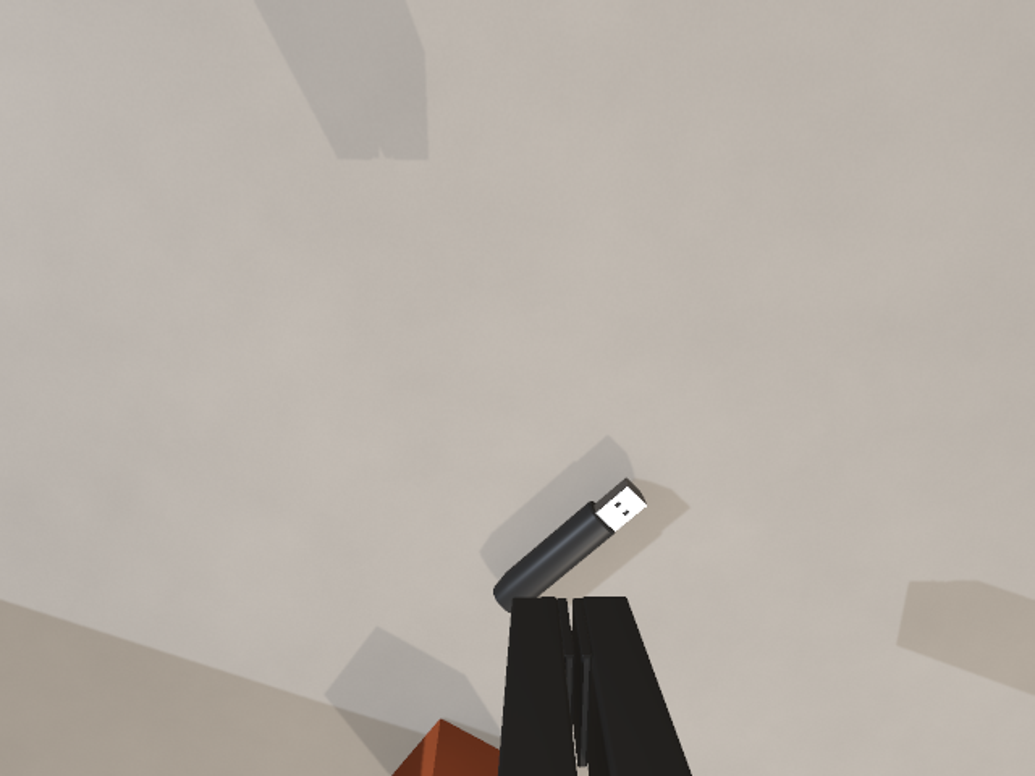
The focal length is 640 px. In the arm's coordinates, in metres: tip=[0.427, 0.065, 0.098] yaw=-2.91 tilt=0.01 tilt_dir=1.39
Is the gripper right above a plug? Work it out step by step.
Plug: at (570, 544)
Where the gripper would land: (547, 473)
Error right in the image ≈ 0.005 m
Error up in the image ≈ -0.017 m
Image right, in the arm's axes = (cos(yaw), sin(yaw)) = (cos(-2.91), sin(-2.91)) = (-0.973, -0.230)
Image up, in the arm's axes = (-sin(yaw), cos(yaw)) = (0.230, -0.973)
Move = error right × image right + error up × image up = 0.005 × (-0.973, -0.230) + (-0.017) × (0.230, -0.973) = (-0.009, 0.015) m
Goal = tip + move = (0.427, 0.065) + (-0.009, 0.015) = (0.418, 0.080) m
Distance to move = √((-0.009)² + 0.015²) = 0.017 m
Lined up (within 0.02 m)? 0.017 < 0.02, so yes
